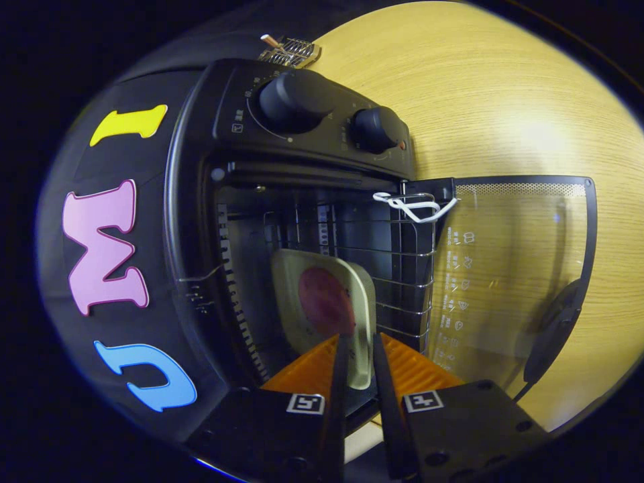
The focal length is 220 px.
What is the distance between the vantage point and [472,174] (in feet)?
0.51

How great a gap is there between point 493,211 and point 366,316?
0.487 ft

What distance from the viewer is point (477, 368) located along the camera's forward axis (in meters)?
0.16

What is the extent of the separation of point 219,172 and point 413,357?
0.451 feet

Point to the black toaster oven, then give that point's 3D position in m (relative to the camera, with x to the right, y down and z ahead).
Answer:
[296,154], at (-0.013, -0.046, 0.095)

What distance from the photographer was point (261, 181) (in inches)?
3.65

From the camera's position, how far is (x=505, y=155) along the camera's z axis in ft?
0.41

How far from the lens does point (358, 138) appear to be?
121 millimetres

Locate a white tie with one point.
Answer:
(413, 209)

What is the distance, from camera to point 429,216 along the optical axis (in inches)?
5.36

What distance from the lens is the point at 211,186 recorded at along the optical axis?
0.07 m

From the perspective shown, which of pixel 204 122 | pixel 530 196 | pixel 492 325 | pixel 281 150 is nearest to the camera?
pixel 204 122

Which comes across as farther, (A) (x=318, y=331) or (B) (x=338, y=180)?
(A) (x=318, y=331)

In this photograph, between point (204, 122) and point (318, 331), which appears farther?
point (318, 331)

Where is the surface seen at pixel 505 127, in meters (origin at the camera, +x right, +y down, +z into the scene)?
(0.156, -0.123, 0.117)

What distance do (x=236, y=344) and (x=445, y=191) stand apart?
171 mm

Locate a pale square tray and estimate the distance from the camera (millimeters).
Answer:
(292, 280), 225 millimeters

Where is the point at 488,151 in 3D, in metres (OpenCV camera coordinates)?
(0.143, -0.096, 0.138)

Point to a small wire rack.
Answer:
(288, 49)

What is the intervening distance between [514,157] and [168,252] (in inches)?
9.51

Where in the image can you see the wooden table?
[510,100]

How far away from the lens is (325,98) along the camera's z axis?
3.42 inches
